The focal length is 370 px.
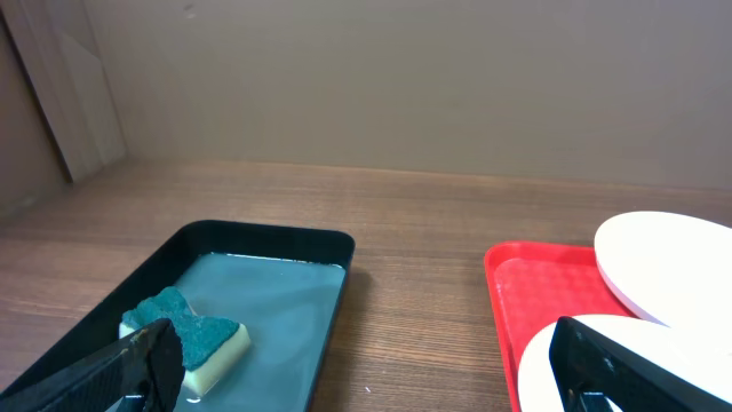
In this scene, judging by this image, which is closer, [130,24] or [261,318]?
[261,318]

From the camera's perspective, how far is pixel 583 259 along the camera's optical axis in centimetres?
38.6

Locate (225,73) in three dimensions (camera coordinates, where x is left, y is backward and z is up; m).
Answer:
(0.221, -0.578, 0.209)

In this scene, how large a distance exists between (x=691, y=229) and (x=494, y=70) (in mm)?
300

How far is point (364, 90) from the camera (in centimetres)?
55.9

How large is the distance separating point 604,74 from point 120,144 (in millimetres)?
784

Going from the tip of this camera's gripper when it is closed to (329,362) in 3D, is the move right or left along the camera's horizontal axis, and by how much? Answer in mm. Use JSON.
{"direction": "left", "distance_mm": 29}

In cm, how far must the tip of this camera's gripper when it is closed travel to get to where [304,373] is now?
21.4

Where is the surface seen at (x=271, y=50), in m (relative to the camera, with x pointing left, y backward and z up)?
(0.142, -0.549, 0.232)

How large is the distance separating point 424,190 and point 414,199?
0.112 feet

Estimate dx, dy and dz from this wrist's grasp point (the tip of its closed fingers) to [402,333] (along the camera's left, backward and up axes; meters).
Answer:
(-0.031, -0.224, -0.075)

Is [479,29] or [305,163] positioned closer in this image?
[479,29]

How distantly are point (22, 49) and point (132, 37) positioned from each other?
0.134 meters

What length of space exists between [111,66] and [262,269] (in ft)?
1.555

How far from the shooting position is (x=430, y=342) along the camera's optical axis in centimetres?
31.0

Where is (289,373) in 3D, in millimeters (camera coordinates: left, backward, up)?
(59, -283, -127)

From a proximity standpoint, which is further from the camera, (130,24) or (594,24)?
(130,24)

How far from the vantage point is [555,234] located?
17.80 inches

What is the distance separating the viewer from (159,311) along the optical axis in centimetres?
29.2

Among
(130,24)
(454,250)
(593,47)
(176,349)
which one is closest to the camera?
(176,349)

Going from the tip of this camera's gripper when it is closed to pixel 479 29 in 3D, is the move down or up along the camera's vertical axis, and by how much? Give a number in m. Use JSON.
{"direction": "up", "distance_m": 0.270}

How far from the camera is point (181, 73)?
0.589 m

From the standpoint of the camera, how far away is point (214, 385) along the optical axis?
271mm

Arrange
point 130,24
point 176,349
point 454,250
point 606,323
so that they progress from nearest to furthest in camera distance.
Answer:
point 176,349
point 606,323
point 454,250
point 130,24

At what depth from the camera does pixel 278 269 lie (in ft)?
1.279

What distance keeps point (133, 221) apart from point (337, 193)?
27.1 centimetres

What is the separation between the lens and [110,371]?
0.231 ft
